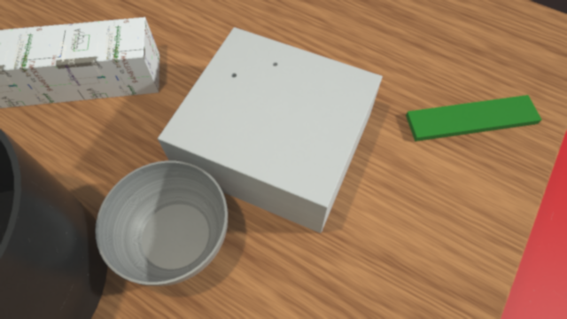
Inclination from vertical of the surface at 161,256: 90°
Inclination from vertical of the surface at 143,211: 40°
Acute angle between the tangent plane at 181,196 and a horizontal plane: 50°
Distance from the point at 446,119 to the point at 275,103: 176 mm
